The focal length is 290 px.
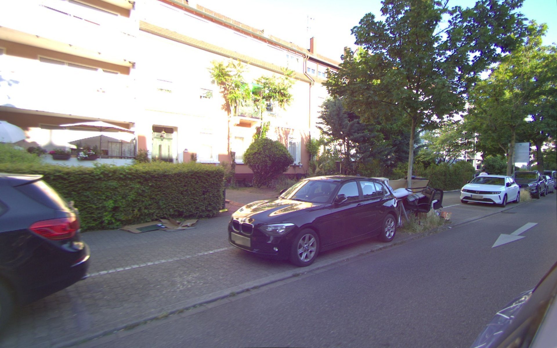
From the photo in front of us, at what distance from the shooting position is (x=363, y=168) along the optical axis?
1437cm

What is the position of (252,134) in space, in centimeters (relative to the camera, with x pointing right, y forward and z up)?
(-148, 1903, 229)

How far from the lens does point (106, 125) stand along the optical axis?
1180 cm

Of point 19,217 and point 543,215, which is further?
point 543,215

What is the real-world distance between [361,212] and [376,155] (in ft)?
29.4

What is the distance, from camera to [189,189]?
8347mm

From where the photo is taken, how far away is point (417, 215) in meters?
8.26

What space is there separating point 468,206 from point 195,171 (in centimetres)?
1195

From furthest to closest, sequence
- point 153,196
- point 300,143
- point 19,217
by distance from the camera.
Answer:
point 300,143, point 153,196, point 19,217

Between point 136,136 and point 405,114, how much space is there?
12036 mm

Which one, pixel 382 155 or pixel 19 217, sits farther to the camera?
pixel 382 155

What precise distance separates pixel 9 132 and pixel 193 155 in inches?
293

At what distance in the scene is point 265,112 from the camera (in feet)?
64.7

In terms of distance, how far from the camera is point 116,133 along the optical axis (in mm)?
14047

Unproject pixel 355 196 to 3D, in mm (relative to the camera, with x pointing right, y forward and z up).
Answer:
(1696, 6030, -519)

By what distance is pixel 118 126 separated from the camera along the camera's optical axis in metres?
14.1

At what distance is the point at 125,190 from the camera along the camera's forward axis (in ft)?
24.0

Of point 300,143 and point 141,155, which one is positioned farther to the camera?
point 300,143

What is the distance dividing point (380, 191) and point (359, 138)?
7348mm

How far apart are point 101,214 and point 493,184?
16240 millimetres

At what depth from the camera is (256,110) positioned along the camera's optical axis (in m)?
18.2

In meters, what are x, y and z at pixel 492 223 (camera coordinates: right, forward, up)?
(6.61, 8.76, -1.55)

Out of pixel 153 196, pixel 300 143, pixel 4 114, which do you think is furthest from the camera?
pixel 300 143
